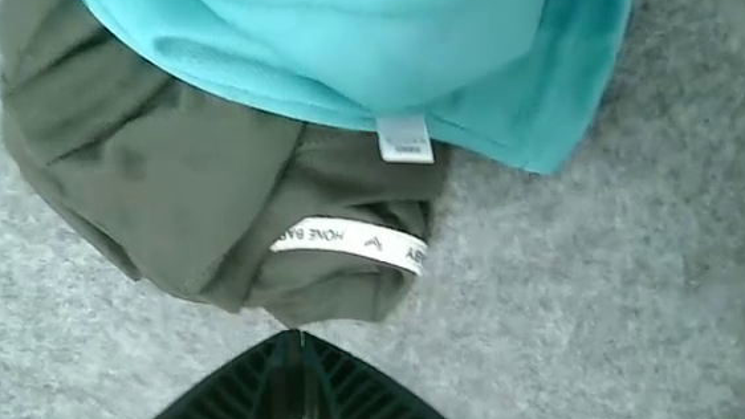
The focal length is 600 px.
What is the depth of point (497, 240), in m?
0.199
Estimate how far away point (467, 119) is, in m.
0.171
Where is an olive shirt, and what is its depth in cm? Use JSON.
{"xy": [167, 180], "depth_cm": 16.1}
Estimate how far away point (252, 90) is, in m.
0.150
